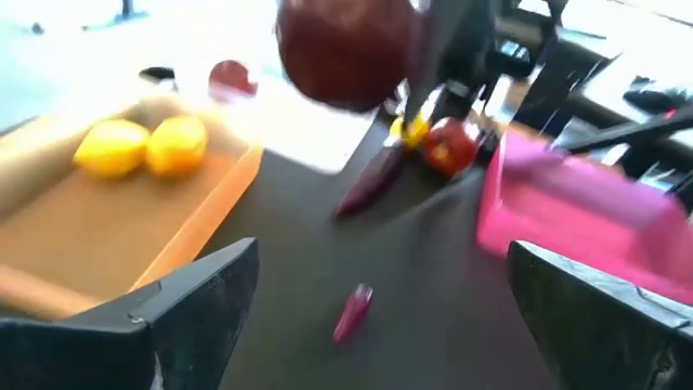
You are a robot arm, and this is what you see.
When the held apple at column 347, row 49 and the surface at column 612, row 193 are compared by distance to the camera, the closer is the held apple at column 347, row 49.
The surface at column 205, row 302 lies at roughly 7.7 cm from the camera.
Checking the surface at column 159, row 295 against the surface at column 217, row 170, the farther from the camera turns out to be the surface at column 217, row 170.
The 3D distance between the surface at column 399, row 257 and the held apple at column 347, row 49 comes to 27.3 cm.
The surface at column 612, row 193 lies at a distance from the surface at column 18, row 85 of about 83.4 cm.
